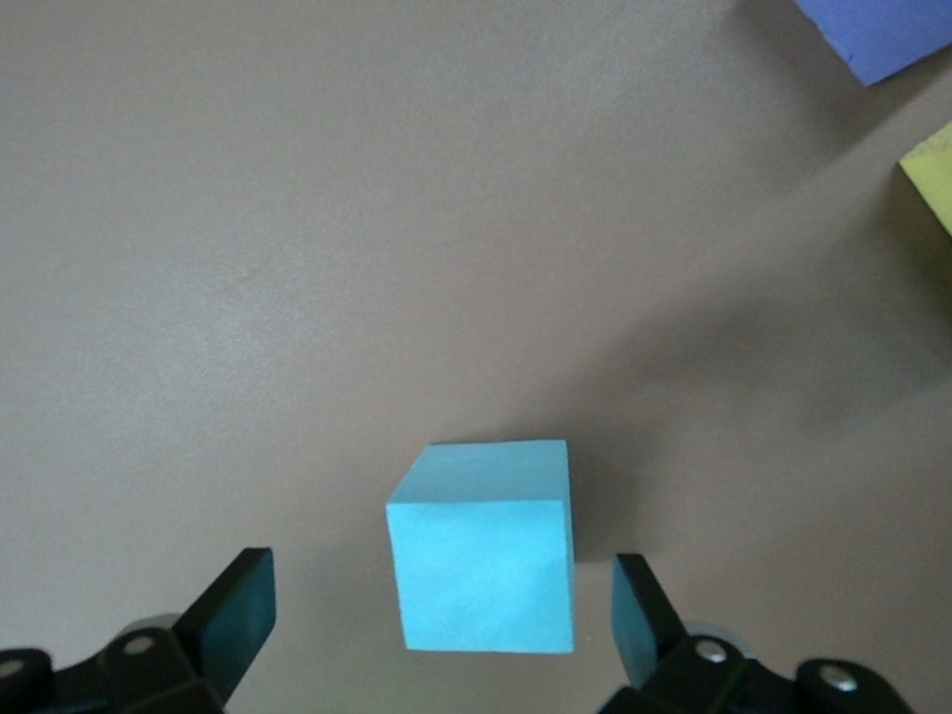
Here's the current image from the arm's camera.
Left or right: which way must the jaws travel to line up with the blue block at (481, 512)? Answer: Right
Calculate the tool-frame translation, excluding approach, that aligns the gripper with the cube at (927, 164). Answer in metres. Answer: 0.161 m to the right and 0.126 m up
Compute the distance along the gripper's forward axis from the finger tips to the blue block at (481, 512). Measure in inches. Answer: 1.2 in
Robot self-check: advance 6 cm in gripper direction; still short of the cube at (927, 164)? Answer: No
